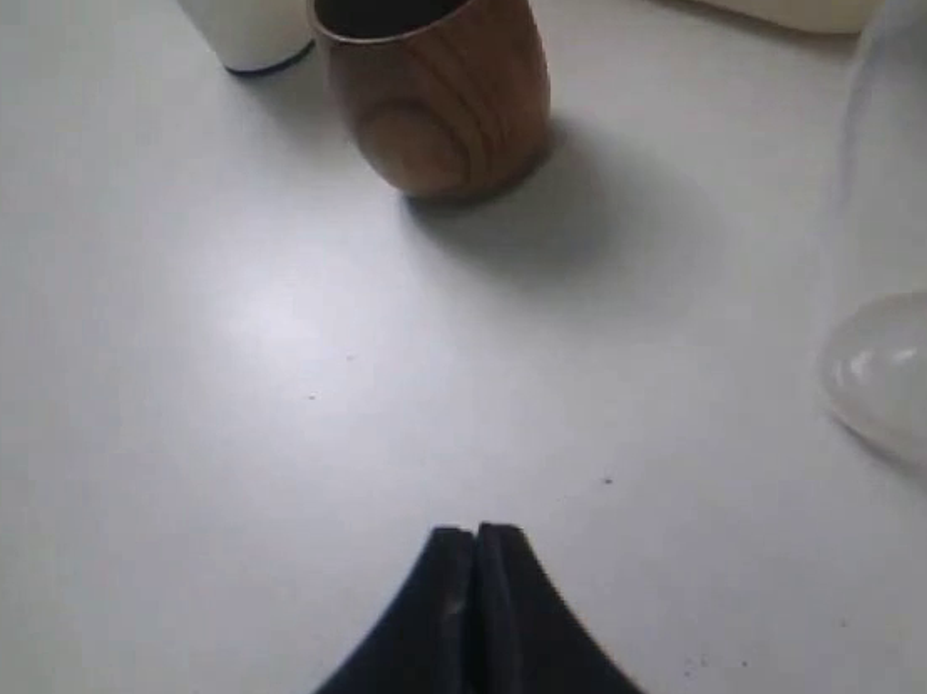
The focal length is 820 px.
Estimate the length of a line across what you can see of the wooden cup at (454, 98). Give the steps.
Real size ≈ 7.3 cm
Opposite edges: (337, 98), (549, 98)
Size in pixels = 549 − 337 = 212 px
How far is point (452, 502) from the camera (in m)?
0.245
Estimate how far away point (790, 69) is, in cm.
30.6
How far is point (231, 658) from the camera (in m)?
0.236
